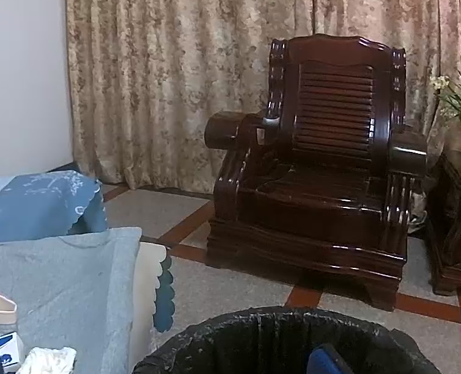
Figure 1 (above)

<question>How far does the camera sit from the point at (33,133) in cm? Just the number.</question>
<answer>234</answer>
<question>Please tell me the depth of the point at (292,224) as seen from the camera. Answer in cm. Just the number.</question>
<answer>140</answer>
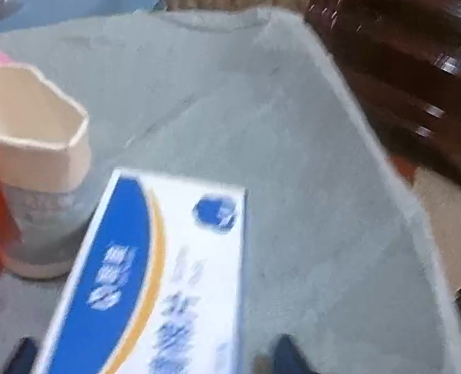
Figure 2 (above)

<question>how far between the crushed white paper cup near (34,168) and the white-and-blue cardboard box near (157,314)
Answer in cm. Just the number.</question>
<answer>6</answer>
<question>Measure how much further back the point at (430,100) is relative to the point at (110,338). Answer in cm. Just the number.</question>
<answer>94</answer>
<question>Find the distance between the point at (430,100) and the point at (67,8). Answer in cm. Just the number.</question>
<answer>101</answer>
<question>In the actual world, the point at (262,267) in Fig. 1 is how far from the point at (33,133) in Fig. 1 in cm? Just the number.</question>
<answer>183</answer>
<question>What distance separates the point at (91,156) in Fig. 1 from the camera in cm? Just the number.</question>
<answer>273</answer>
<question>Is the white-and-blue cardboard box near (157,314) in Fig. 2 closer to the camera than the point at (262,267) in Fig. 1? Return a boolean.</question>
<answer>true</answer>
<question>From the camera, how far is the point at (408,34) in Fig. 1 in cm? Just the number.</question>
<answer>173</answer>
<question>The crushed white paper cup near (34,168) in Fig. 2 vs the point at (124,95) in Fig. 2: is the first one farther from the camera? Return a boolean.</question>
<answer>false</answer>
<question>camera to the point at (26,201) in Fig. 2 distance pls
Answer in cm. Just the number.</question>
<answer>11</answer>
